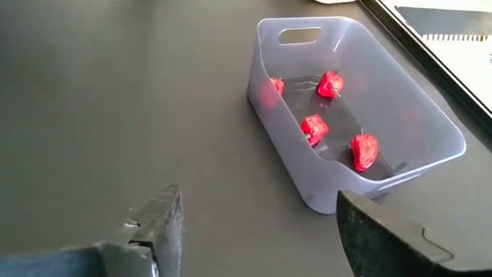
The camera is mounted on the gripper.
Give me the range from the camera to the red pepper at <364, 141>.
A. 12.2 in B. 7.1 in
A. 12.2 in
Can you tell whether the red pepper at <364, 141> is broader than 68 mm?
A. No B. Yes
A. No
